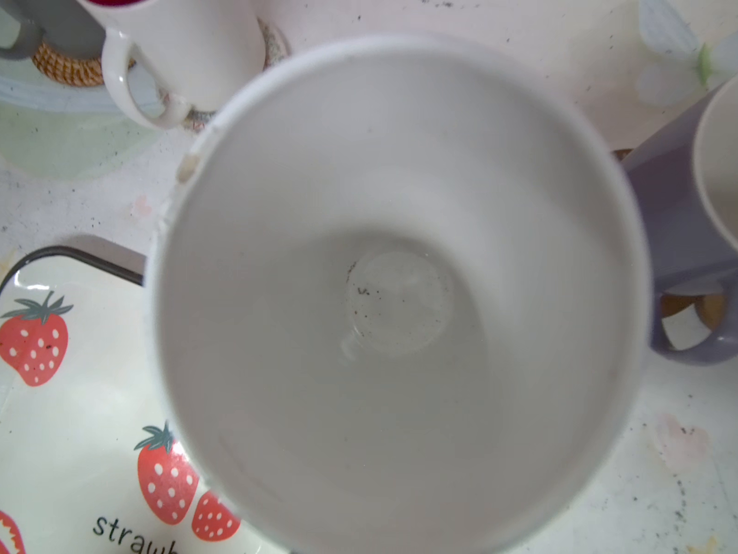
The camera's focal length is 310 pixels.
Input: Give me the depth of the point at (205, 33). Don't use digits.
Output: Nineteen centimetres.
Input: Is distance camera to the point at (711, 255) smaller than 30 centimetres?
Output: Yes.
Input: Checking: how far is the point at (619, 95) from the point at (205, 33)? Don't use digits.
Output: Twenty-eight centimetres.
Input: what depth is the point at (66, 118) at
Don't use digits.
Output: Twenty-six centimetres.
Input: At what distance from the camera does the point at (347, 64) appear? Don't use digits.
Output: Five centimetres.
